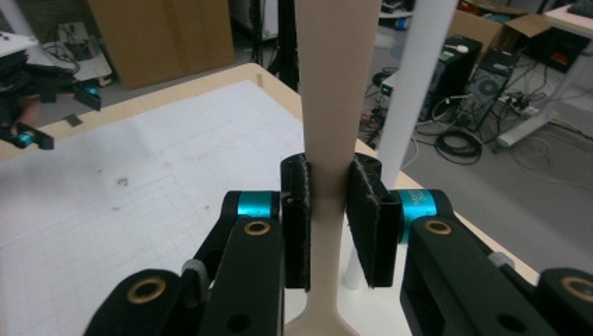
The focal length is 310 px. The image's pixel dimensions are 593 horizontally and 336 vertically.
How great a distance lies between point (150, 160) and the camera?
52.9cm

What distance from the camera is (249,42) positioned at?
2368 millimetres

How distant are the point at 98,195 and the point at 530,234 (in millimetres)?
1459

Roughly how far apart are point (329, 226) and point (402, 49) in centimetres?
266.0

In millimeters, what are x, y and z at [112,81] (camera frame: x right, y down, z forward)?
(-1184, -552, 1946)

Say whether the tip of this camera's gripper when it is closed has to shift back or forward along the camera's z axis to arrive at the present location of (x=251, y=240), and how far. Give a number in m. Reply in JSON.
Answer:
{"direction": "back", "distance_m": 0.049}

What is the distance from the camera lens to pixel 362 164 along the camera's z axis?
0.095 meters

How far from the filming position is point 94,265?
1.280 feet

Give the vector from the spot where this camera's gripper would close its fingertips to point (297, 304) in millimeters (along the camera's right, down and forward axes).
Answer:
(-8, 150, 235)

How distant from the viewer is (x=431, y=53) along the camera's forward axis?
0.154 meters

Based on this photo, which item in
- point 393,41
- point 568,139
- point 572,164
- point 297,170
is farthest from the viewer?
point 393,41

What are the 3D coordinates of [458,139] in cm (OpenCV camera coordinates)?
(85.9, -15.0, 160.9)

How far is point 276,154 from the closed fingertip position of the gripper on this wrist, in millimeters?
437

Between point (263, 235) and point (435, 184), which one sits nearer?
point (263, 235)

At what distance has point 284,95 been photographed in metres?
0.708

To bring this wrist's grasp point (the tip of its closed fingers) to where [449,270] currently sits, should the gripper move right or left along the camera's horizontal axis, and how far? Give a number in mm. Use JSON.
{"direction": "right", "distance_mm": 19}

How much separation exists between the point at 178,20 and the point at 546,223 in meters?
2.113

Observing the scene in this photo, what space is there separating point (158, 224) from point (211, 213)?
7.6 cm

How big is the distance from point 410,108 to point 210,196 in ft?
1.206

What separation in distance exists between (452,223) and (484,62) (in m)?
1.767

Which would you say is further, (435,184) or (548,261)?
(435,184)

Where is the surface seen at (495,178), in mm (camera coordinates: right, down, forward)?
(935, 51, 1416)

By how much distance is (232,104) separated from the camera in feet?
2.160

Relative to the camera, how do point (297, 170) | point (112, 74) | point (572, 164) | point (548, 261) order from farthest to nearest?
point (112, 74), point (572, 164), point (548, 261), point (297, 170)

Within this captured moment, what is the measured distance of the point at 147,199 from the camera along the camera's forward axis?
0.468 m

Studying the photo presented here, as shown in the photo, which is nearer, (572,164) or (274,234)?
(274,234)

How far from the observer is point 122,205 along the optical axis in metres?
0.460
